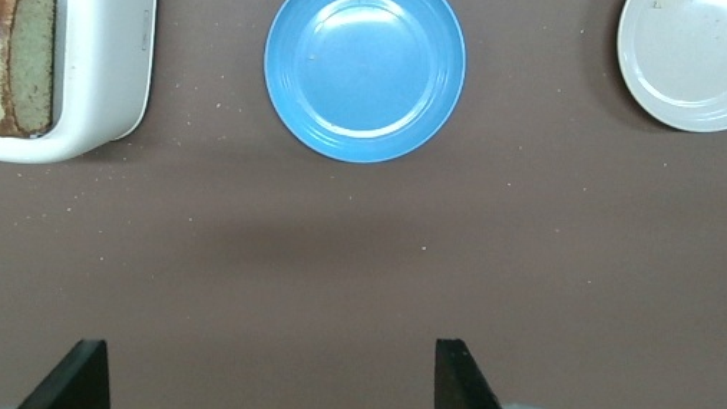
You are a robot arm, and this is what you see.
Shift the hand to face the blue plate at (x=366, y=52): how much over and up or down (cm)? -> right 6.7, up 11.6
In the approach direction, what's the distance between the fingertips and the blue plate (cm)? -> 41.1
